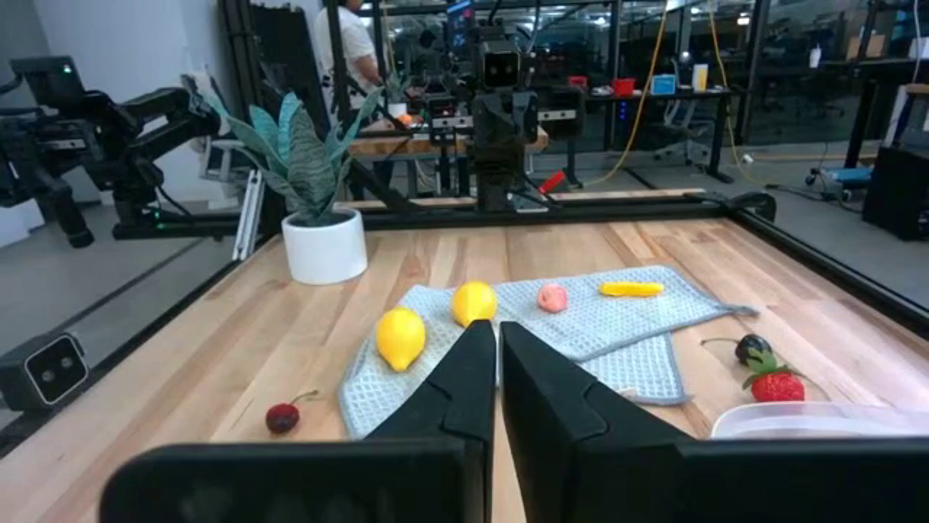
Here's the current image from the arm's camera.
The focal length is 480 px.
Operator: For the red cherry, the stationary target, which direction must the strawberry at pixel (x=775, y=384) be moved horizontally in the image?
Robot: left
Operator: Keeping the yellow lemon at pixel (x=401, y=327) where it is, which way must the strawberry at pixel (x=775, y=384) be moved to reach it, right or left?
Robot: left
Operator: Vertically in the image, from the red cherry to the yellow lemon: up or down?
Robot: up
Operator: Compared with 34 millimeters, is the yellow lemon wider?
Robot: yes
